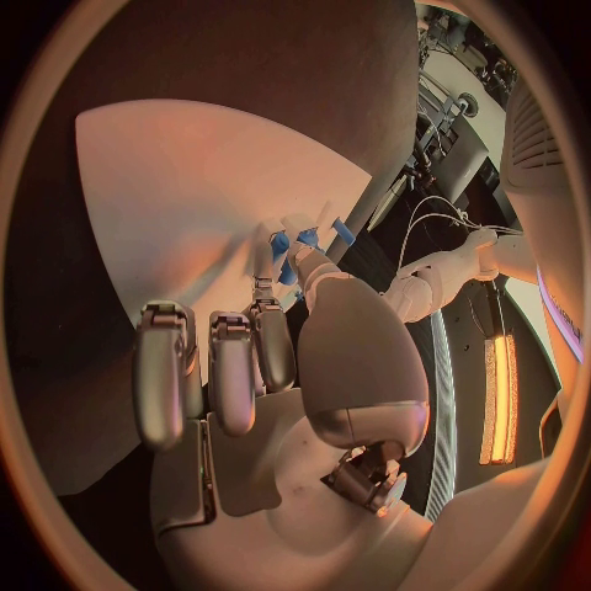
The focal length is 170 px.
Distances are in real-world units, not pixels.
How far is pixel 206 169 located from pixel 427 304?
1.388ft

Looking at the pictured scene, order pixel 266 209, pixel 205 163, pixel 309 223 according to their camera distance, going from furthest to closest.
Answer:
pixel 309 223 > pixel 266 209 > pixel 205 163

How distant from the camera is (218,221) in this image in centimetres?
9.4

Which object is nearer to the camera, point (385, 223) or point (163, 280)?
point (163, 280)

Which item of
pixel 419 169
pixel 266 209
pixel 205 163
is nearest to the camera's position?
pixel 205 163

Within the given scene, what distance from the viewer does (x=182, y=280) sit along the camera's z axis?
0.099m

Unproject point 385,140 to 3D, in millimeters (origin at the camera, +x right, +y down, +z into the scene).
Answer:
(162, -211, 208)

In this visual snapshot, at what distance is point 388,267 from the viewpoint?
227.0 cm

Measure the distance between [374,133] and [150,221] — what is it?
257 millimetres

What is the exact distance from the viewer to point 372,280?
68.76 inches

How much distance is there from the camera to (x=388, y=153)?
0.856 ft

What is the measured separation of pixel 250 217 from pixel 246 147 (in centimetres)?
4.6

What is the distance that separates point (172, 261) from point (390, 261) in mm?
3024

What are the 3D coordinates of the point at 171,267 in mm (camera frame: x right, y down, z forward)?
(-73, -13, 85)

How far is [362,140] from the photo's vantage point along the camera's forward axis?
0.159m

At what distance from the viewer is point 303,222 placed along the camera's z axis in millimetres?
162

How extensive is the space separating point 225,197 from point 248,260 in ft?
0.222

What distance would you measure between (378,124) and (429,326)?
324.0 centimetres

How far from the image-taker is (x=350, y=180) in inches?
8.17

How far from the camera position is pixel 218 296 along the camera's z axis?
0.150 metres

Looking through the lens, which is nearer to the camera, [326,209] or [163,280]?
[163,280]

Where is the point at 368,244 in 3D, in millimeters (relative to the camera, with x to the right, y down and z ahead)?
(1133, -592, 2220)

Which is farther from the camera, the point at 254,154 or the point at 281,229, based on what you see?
the point at 281,229
